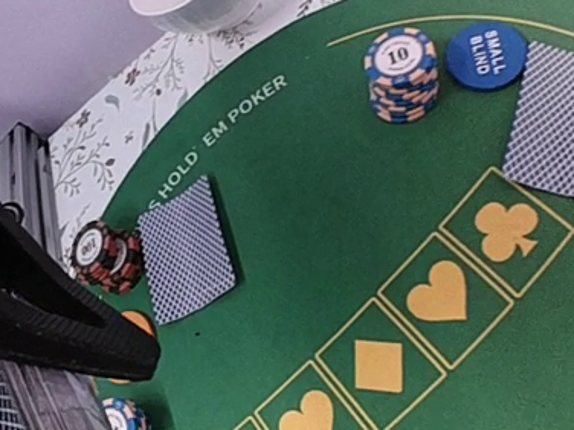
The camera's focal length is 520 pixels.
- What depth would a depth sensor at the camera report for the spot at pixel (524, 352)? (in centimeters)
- 21.4 cm.
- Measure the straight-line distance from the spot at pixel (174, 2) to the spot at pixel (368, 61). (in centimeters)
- 18.5 cm.
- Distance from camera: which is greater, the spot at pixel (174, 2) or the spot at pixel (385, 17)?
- The spot at pixel (174, 2).
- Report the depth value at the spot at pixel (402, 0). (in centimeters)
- 32.3 cm.
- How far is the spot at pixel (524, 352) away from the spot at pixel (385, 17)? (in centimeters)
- 22.3 cm.
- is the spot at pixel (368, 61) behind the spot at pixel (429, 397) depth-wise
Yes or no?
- Yes.
